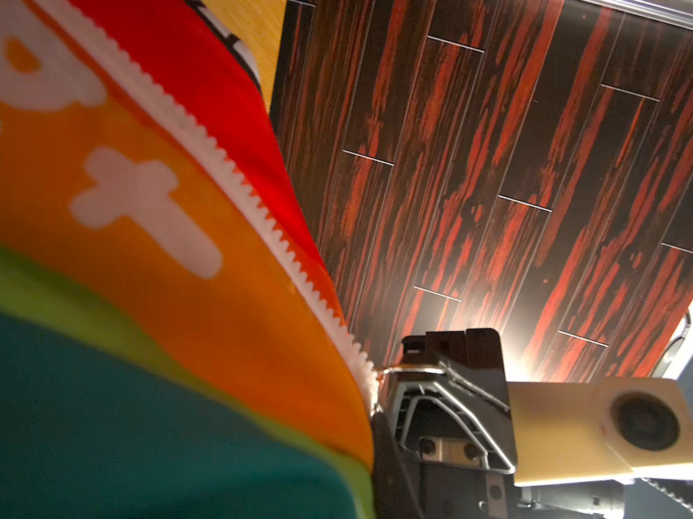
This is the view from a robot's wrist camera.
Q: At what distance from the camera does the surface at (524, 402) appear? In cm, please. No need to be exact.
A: 16
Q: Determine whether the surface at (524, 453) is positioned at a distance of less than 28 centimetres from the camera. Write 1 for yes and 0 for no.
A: 1
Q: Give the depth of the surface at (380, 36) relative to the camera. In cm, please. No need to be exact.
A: 57
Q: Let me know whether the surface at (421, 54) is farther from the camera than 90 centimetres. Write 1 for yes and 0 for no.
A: 0
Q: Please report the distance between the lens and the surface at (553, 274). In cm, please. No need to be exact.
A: 60
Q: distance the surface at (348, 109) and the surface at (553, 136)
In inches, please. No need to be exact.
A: 16
